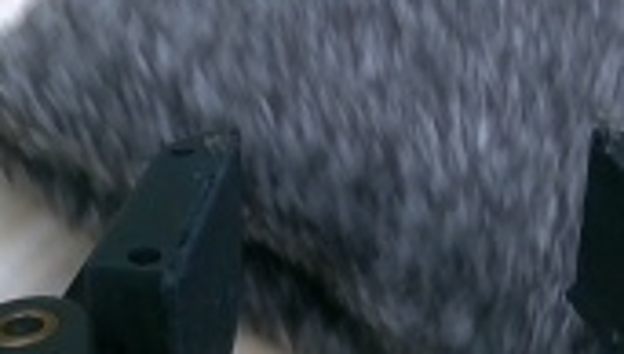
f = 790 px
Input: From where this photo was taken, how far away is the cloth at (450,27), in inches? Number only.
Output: 6.1
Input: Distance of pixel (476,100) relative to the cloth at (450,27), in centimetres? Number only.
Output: 1.7
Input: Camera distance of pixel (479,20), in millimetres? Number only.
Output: 158
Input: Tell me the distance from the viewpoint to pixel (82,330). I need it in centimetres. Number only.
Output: 6.9
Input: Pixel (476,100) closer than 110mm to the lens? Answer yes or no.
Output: No.
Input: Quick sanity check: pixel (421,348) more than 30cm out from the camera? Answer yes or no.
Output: No.
